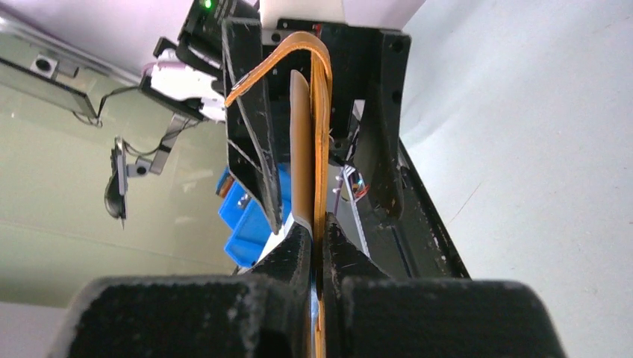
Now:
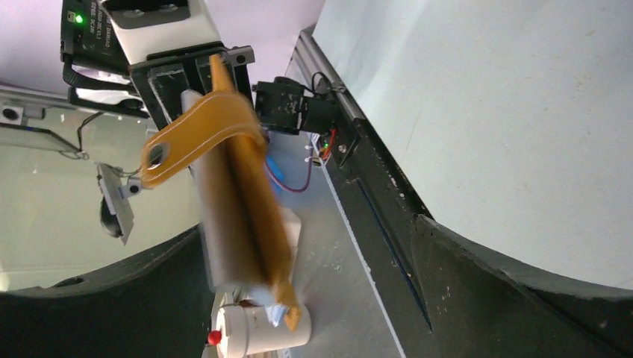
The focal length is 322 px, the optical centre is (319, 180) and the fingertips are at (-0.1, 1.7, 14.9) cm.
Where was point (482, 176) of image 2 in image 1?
[544, 265]
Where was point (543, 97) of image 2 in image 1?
[630, 210]
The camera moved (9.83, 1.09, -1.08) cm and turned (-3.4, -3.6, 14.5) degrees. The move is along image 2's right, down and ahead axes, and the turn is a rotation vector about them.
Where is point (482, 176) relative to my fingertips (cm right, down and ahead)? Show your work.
In image 1: (544, 265)
Lens distortion: small
Without the rotation = (544, 265) rotated by (3.4, 3.6, -14.5) degrees = (586, 185)
Shift in x = 586 - 482 = 104 px
Pixels from centre = 586 - 319 = 267 px
Depth = (focal length · move right - pixels from centre · move ahead) / shift = (322 · 9.83 - 267 · (-1.08)) / 104 = (3165.26 - (-288.36)) / 104 = 3453.62 / 104 = 33.2 cm
Right of the camera = (x - centre x) · depth / focal length = (482 - 319) · 33.2 / 322 = 16.8 cm
Down from the camera = (y - centre y) · depth / focal length = (176 - 180) · 33.2 / 322 = -0.4 cm
From the fingertips = (right, down, depth) - fingertips = (16.8, -0.4, 33.2) - (-0.1, 1.7, 14.9) = (16.9, -2.1, 18.3) cm
Between the fingers? no
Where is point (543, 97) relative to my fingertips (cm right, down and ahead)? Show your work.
In image 1: (630, 210)
Lens distortion: small
Without the rotation = (630, 210) rotated by (3.4, 3.6, -14.5) degrees = (668, 105)
Shift in x = 668 - 543 = 125 px
Pixels from centre = 668 - 319 = 349 px
Depth = (focal length · move right - pixels from centre · move ahead) / shift = (322 · 9.83 - 349 · (-1.08)) / 125 = (3165.26 - (-376.92)) / 125 = 3542.18 / 125 = 28.3 cm
Right of the camera ≈ 20.0 cm
Down from the camera ≈ -7.4 cm
From the fingertips = (right, down, depth) - fingertips = (20.0, -7.4, 28.3) - (-0.1, 1.7, 14.9) = (20.1, -9.1, 13.4) cm
Between the fingers? no
